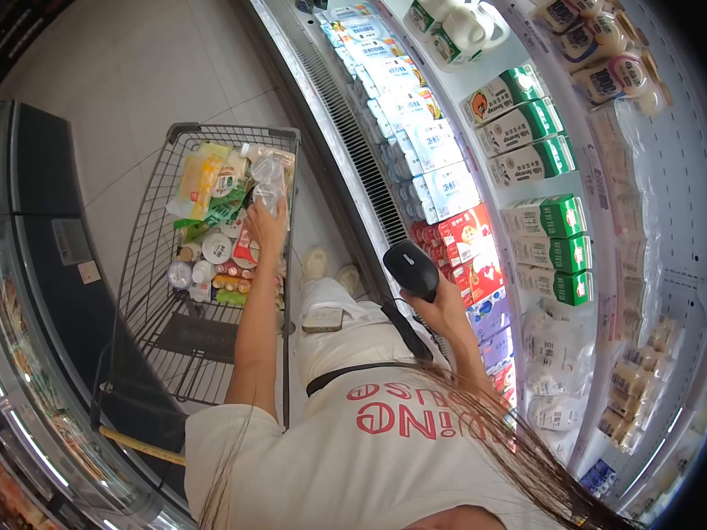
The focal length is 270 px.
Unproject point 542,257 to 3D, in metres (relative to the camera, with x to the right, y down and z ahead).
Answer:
(0.443, -0.019, 0.520)

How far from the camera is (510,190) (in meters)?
0.556

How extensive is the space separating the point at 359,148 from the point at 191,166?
55.3cm

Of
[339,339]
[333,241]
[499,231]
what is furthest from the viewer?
[333,241]

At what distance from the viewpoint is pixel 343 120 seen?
844 millimetres

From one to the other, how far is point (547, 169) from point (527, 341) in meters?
0.473

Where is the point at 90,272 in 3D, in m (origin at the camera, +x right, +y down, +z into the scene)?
(-1.420, 0.037, 0.951)

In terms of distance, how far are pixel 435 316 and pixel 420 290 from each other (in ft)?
0.159

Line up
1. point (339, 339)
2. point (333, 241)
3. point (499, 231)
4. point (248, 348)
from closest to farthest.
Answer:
point (248, 348) < point (339, 339) < point (499, 231) < point (333, 241)

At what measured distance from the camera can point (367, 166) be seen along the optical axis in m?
0.903

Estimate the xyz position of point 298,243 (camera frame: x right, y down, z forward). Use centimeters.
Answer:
(-27.9, -11.1, 135.9)

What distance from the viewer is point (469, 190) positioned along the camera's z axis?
0.687m

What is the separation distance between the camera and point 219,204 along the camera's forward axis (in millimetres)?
662

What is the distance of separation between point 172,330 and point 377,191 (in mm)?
807

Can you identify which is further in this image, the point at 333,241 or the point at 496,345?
the point at 333,241

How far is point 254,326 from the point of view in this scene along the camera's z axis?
0.409m

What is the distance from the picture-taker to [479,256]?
0.734m

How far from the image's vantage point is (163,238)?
0.665 metres

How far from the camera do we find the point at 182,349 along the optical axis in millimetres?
605

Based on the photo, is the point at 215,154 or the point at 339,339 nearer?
the point at 339,339

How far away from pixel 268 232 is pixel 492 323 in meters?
0.701

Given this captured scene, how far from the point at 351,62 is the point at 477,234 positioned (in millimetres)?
660
